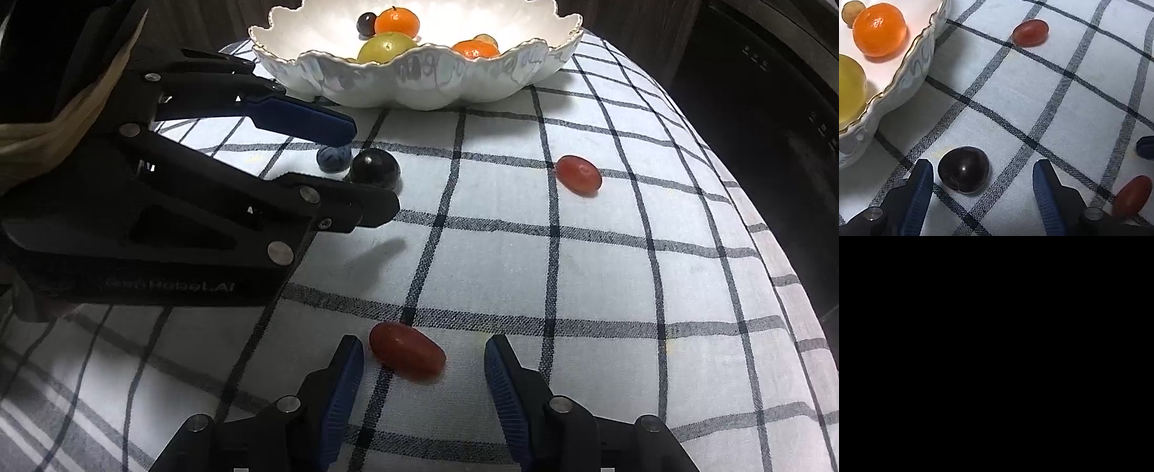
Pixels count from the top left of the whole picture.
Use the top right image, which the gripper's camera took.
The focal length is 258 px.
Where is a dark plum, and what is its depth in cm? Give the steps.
Pixel: (964, 170)
Opposite edges: (941, 158), (988, 179)
Apparent span = √((988 − 941)² + (179 − 158)²) = 51 px
Real span ≈ 2.7 cm
Distance = focal length × real span / apparent span = 258 × 2.7 / 51 = 13.7 cm
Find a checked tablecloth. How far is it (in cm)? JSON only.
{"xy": [1069, 75], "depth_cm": 18.0}
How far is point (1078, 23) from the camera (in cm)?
20.8
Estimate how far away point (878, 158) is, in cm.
15.8
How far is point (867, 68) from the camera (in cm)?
19.5
